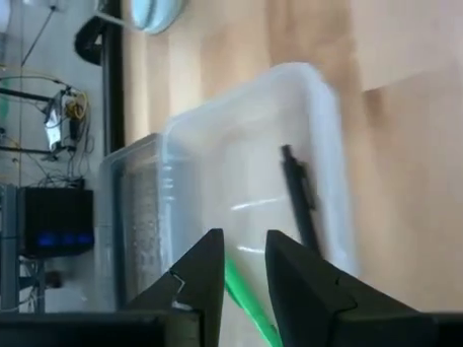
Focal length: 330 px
forward reach from the jaw tips to the green pen (mm) ... 88
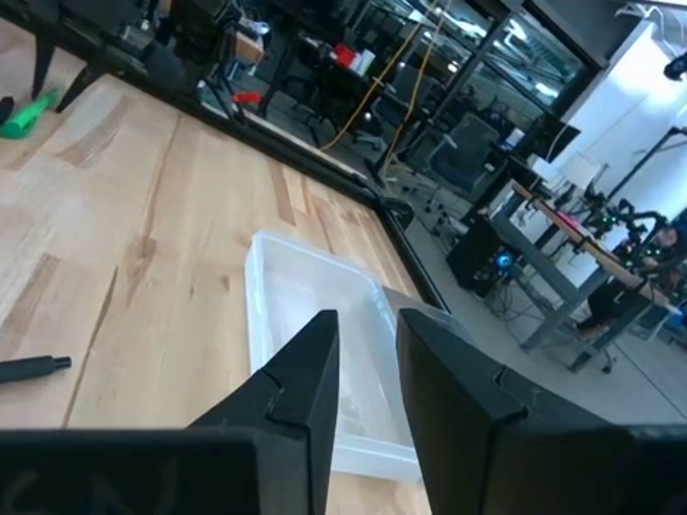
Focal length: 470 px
forward reach from the jaw tips to the green pen (mm) ... 295
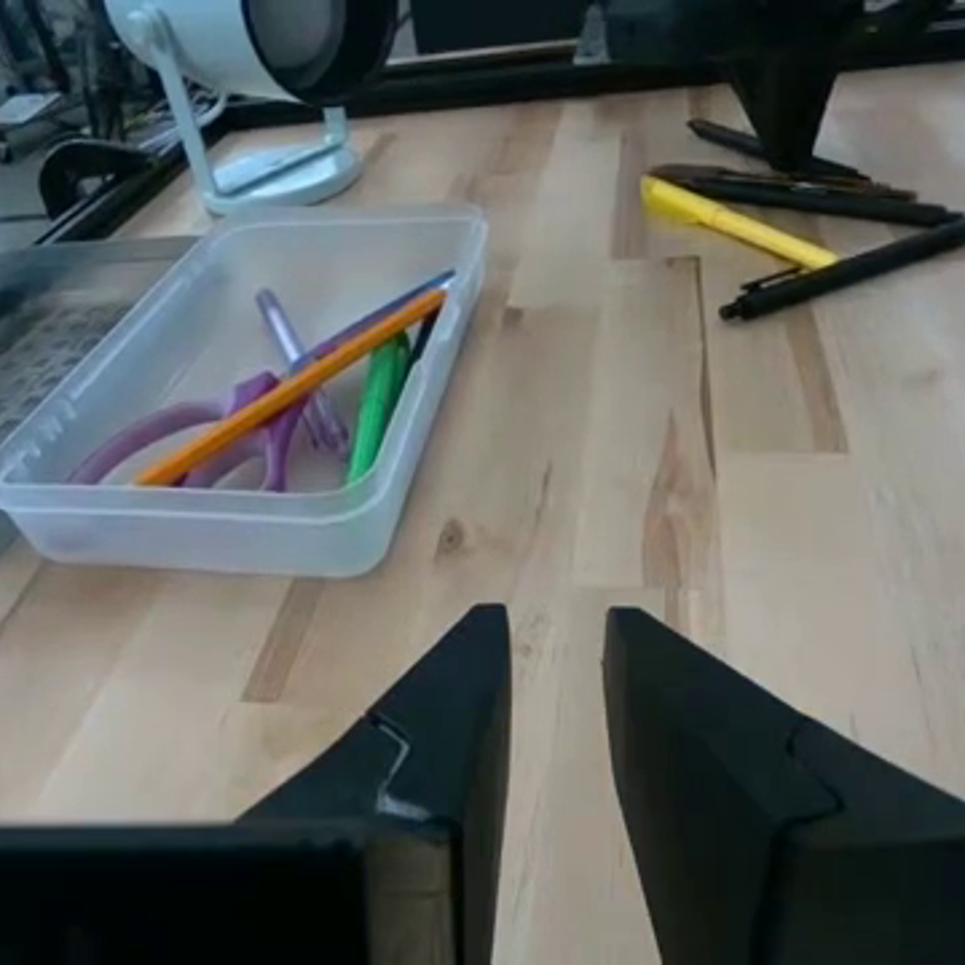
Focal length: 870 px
forward reach from the jaw tips to the yellow marker at pixel (674,202) (mm) ... 370
